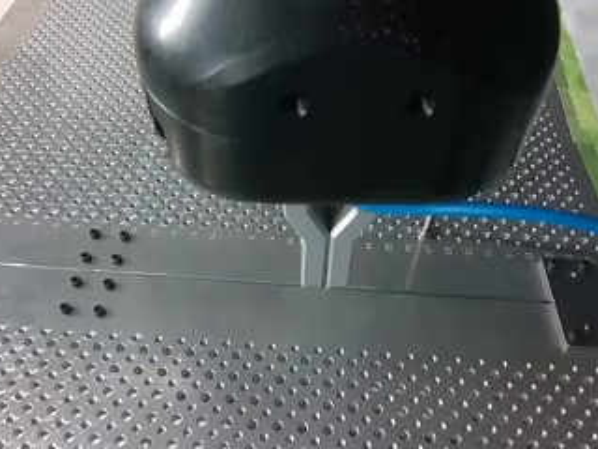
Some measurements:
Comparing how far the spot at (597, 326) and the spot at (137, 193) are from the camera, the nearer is the spot at (597, 326).
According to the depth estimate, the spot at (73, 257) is 54.8 cm from the camera.
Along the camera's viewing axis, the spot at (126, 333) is 49.4 cm out.
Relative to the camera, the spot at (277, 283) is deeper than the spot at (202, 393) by 8.0 cm.
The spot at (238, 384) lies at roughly 46.6 cm from the camera.
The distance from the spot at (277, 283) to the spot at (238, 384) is 11.0 cm.
